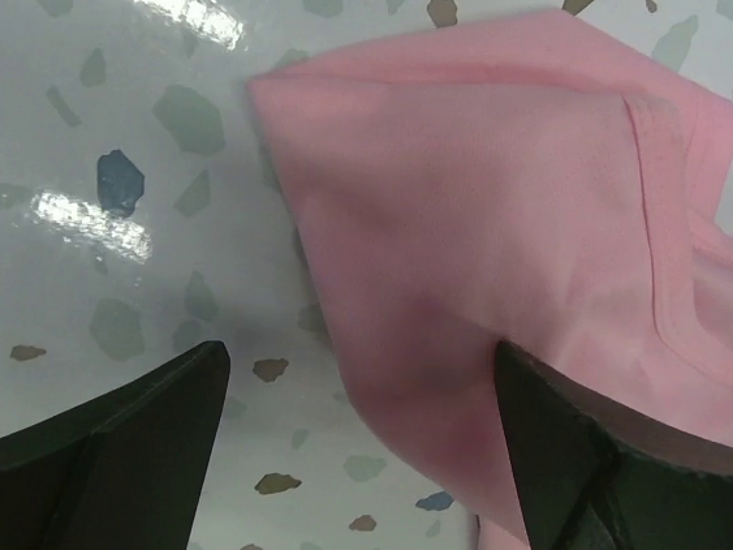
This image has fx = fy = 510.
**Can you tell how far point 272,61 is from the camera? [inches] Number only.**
5.5

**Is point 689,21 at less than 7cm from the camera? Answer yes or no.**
No

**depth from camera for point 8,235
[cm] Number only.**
14.1

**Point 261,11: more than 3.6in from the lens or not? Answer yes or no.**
Yes

